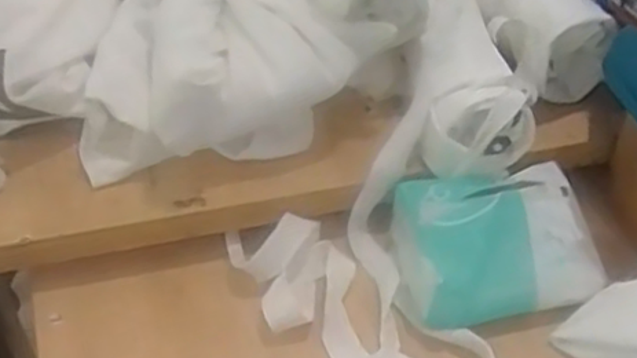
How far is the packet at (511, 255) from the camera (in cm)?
54.3
